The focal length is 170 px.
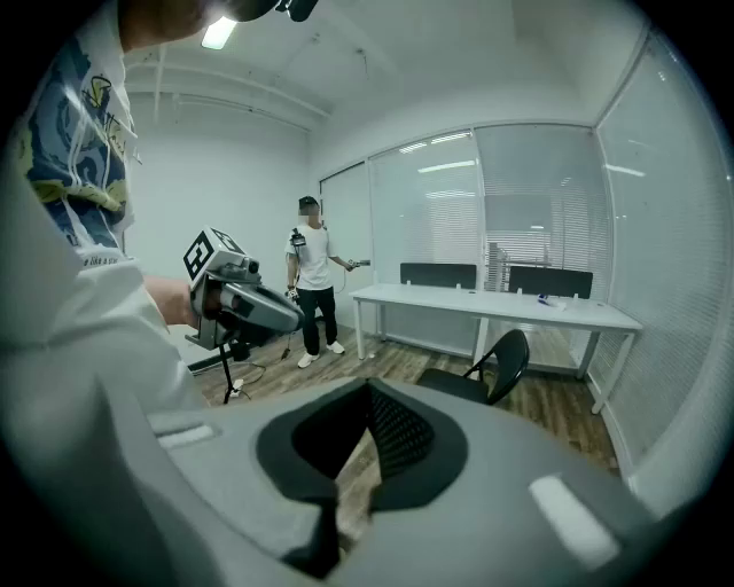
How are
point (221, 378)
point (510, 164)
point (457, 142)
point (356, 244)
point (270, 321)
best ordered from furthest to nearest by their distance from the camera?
point (356, 244)
point (221, 378)
point (457, 142)
point (510, 164)
point (270, 321)

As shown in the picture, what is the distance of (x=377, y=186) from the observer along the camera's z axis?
73.16 inches

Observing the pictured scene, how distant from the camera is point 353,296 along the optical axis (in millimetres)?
1641

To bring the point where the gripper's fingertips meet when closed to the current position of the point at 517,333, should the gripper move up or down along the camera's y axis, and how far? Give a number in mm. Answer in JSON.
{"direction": "down", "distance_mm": 119}

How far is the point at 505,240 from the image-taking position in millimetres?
1254

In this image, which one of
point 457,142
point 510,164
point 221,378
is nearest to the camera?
point 510,164

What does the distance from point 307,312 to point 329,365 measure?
0.616m

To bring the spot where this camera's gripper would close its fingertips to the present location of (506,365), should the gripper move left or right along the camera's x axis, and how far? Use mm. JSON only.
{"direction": "right", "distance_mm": 547}

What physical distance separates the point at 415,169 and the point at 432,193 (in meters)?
0.341

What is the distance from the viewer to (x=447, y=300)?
1239 millimetres

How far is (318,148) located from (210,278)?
3.122 metres

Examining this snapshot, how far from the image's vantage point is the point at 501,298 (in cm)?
116.4

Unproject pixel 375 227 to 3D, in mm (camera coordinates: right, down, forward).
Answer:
(76, -793, 2000)

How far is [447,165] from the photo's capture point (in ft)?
4.500

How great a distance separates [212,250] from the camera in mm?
175

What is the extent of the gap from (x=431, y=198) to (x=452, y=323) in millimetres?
1308

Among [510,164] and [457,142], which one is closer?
[510,164]

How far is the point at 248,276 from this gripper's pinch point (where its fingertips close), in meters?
0.231

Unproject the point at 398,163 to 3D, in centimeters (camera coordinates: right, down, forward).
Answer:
(32.4, -144.6, 164.3)

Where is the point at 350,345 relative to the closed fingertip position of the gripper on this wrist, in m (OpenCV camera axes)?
(-0.233, 0.610, 2.034)

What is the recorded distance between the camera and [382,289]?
1.767 metres

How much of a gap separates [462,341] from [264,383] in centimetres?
207.4

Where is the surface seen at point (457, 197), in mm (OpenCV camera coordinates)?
(827, -905, 1412)

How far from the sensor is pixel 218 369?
152.8cm

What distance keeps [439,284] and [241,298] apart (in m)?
1.719

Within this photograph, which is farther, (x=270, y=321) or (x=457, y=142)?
(x=457, y=142)

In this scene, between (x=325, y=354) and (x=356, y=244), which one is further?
(x=356, y=244)
